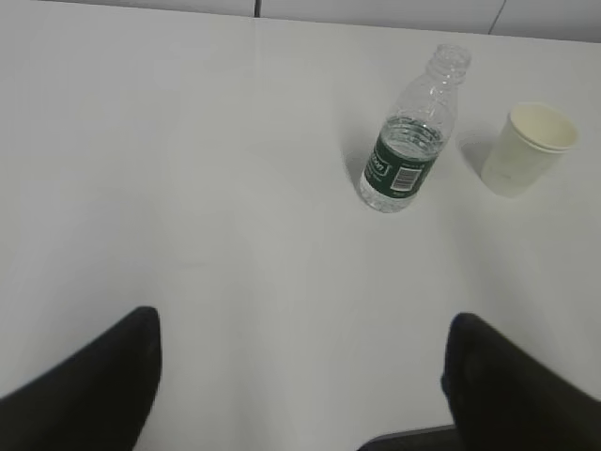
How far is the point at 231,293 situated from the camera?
381mm

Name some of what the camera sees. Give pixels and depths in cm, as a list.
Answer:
- bottle [406,151]: 39.8 cm

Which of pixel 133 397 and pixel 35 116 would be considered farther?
pixel 35 116

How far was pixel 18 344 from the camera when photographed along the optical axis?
0.331 metres

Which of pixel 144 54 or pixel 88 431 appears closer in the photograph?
pixel 88 431

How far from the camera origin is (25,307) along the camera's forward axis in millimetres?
348

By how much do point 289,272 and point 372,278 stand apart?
0.074 m

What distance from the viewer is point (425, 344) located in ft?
1.242

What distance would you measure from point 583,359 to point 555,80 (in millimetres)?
447

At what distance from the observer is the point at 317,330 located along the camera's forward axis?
372 millimetres

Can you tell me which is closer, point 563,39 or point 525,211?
point 525,211

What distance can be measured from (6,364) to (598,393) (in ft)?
1.468

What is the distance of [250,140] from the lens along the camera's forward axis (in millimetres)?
501

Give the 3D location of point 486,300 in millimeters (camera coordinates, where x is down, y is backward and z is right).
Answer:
(80, -415, 166)

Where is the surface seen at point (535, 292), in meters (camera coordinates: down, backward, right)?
(0.076, -0.428, 0.216)

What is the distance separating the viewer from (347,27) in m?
0.686

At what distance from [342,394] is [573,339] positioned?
0.704 feet

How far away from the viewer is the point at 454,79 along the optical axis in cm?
36.2
